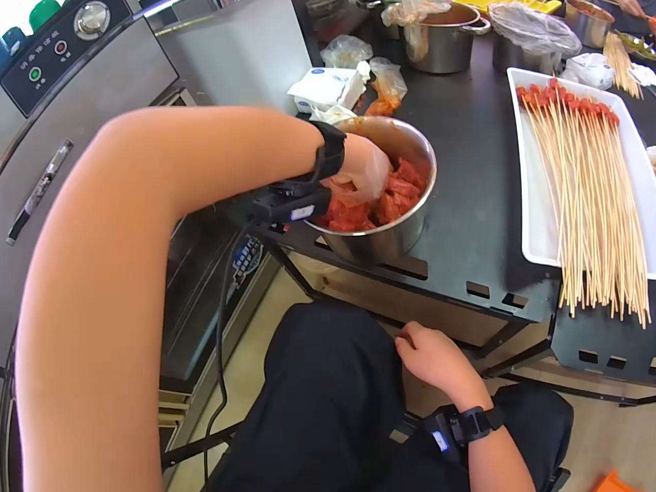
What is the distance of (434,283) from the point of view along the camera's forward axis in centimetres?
35.1

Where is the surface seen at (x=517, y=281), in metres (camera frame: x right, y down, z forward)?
(0.225, 0.045, 0.322)

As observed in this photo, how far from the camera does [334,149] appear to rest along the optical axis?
0.791 ft

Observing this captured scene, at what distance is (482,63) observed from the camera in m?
0.504

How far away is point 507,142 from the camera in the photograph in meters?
0.436

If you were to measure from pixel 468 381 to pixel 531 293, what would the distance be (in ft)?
0.434

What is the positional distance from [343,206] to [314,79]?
309mm

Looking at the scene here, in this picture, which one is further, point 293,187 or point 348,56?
point 348,56

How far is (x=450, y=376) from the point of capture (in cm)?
29.1

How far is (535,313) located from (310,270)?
2.167 feet

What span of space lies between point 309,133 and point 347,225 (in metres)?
0.132

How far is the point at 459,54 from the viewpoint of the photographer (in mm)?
497

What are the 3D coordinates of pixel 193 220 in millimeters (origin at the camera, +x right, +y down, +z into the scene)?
(-479, -86, 1034)

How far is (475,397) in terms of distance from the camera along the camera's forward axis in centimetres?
26.8

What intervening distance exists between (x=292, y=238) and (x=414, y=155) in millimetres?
196

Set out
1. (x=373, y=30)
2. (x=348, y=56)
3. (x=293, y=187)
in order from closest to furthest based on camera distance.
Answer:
(x=293, y=187) < (x=348, y=56) < (x=373, y=30)

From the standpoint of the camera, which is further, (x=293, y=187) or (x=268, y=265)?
(x=268, y=265)

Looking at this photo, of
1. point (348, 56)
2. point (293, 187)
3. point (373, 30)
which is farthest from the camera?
point (373, 30)

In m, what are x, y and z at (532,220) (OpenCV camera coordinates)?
(0.268, -0.031, 0.346)

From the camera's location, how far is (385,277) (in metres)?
0.374

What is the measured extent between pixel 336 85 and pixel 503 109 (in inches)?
12.76

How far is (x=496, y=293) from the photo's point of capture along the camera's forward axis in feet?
1.058

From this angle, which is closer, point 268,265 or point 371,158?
point 371,158
